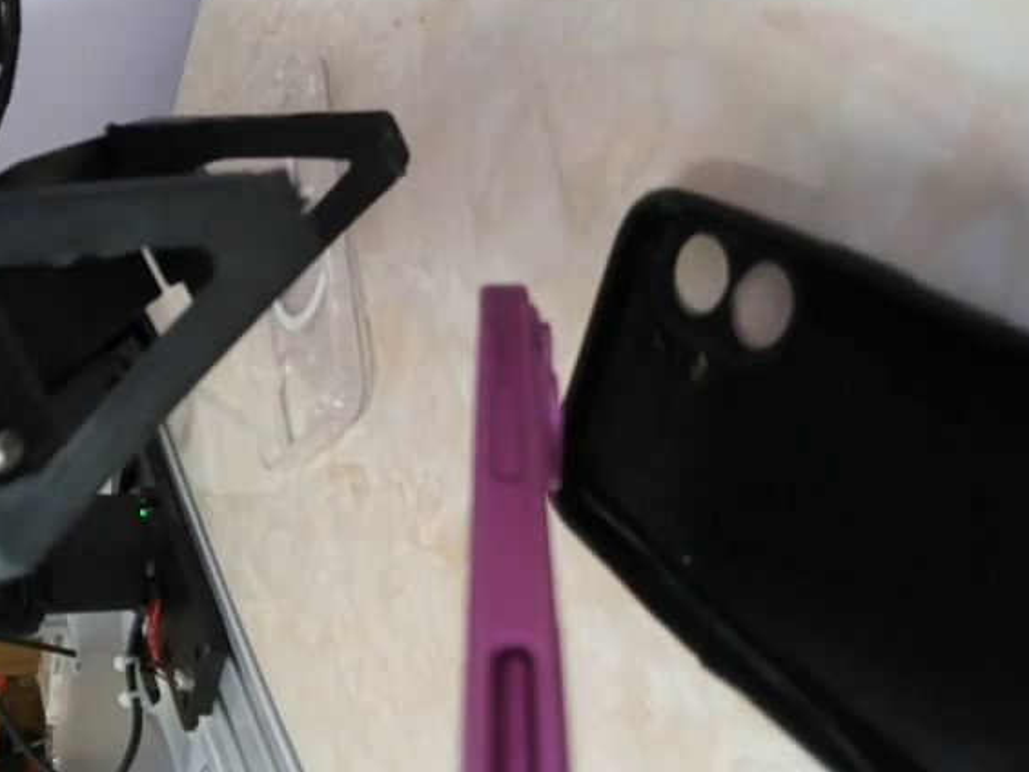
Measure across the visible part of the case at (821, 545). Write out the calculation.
Actual size ≈ 8.9 cm
Edges: (821, 243), (821, 761)
Size in the image = 761 − 243 = 518 px
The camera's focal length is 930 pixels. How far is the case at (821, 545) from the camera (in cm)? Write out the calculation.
Distance = focal length × actual size ÷ size in the image = 930 × 8.9 ÷ 518 = 16.0 cm
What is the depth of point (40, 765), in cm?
49.4
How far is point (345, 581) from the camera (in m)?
0.310
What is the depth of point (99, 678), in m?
0.628
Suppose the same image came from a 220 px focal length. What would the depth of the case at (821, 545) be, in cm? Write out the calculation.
Distance = focal length × actual size ÷ size in the image = 220 × 8.9 ÷ 518 = 3.8 cm
